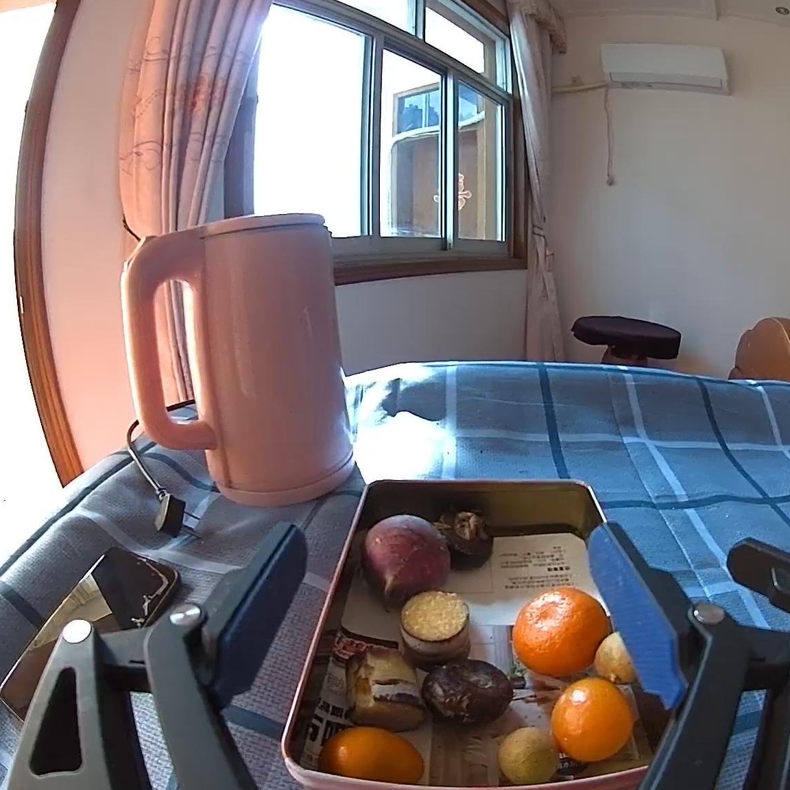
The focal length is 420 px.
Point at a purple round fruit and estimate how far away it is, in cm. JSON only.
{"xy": [407, 557], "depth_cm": 20.6}
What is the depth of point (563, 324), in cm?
259.2
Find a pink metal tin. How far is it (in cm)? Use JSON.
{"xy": [348, 605], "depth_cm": 21.1}
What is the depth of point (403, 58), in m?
1.26
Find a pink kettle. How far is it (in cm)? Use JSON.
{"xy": [238, 358], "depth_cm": 28.2}
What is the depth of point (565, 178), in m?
2.26
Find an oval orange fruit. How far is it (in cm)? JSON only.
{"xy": [370, 756], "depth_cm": 11.2}
